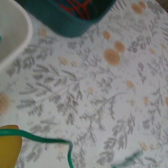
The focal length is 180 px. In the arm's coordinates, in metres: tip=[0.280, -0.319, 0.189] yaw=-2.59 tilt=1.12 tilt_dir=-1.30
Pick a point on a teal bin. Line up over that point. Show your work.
Teal bin: pixel (71, 21)
Spot straight below the gripper: (38, 163)
Error right in the image ≈ -0.001 m
Error up in the image ≈ 0.189 m
Image right, in the arm's axes = (cos(yaw), sin(yaw)) = (cos(-2.59), sin(-2.59)) = (-0.852, -0.524)
Image up, in the arm's axes = (-sin(yaw), cos(yaw)) = (0.524, -0.852)
Move = error right * image right + error up * image up = -0.001 * (-0.852, -0.524) + 0.189 * (0.524, -0.852) = (0.100, -0.161) m
Goal = tip + move = (0.280, -0.319) + (0.100, -0.161) = (0.380, -0.480) m
Length of the move = sqrt(0.100^2 + (-0.161)^2) = 0.190 m
Lined up to begin with (within 0.02 m)? 0.190 >= 0.02, so no
